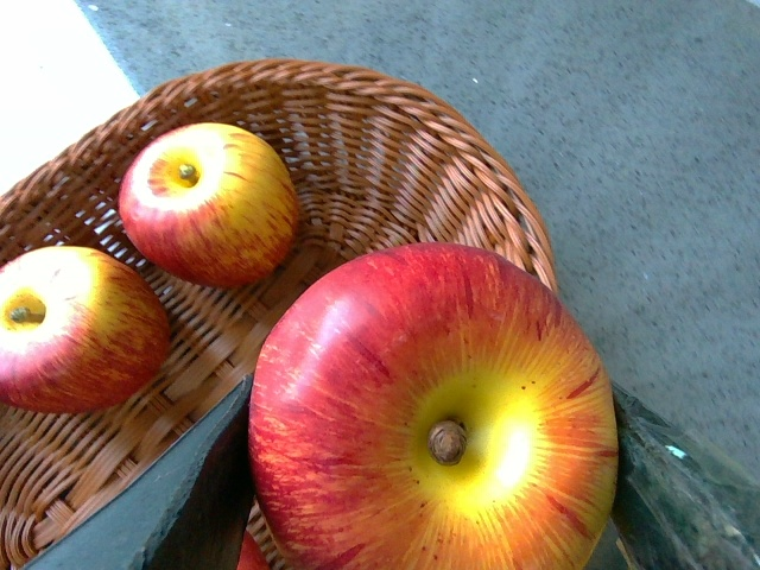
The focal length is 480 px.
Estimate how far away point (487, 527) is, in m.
0.072
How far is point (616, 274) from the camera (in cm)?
27.9
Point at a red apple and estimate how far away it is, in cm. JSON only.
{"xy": [207, 195], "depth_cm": 19.1}
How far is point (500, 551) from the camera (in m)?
0.071
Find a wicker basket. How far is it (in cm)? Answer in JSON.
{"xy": [388, 165], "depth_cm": 25.3}
